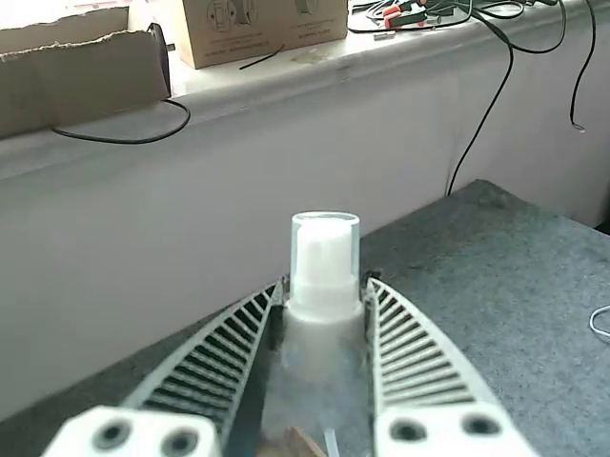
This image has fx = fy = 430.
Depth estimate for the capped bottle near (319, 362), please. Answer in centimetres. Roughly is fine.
~13 cm
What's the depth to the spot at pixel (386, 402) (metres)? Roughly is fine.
~0.09 m
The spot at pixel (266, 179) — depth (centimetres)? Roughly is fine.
~48 cm
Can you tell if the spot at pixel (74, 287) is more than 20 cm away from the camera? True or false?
true
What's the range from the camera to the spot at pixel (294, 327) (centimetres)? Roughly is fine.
~13 cm
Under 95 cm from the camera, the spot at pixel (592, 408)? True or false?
true
